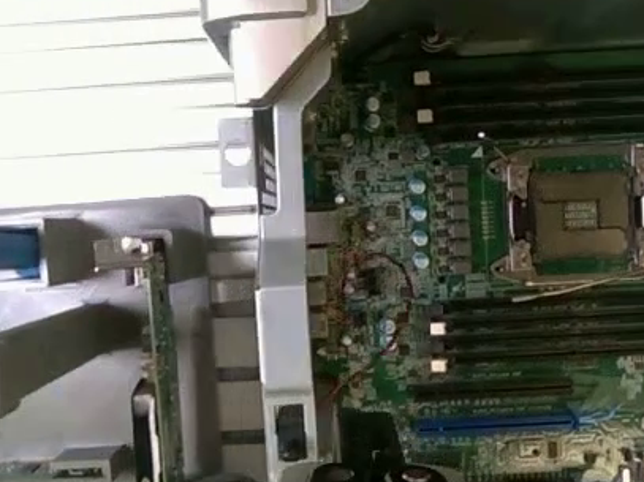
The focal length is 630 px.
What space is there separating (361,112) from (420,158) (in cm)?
4.2

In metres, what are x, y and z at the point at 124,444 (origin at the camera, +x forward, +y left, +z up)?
(0.372, 0.120, -0.124)

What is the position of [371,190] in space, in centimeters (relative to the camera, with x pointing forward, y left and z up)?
(35.4, -2.8, 2.8)

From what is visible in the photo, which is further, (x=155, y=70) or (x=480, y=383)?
(x=155, y=70)

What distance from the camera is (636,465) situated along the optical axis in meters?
0.352

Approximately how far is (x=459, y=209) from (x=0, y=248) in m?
0.239

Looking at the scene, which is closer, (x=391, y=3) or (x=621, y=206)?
(x=391, y=3)

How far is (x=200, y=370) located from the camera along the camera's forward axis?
0.375 metres

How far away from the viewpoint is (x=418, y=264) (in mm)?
346

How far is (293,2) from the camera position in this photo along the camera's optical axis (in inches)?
7.95

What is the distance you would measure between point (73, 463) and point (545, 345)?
0.278 meters

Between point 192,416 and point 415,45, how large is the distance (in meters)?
0.249

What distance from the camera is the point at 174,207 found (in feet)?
1.216

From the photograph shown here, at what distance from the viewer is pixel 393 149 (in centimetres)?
35.3

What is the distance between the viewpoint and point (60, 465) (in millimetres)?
351

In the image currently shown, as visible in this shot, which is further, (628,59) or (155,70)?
(155,70)

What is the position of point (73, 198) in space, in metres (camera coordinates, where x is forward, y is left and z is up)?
(0.380, 0.152, 0.026)

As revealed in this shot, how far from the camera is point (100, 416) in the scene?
37.3cm

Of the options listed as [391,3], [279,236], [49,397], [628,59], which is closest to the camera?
[279,236]

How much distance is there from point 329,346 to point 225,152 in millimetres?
167

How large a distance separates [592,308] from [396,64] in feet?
0.576

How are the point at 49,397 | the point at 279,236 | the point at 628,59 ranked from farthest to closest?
the point at 49,397 → the point at 628,59 → the point at 279,236

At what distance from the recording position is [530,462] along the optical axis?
1.163ft
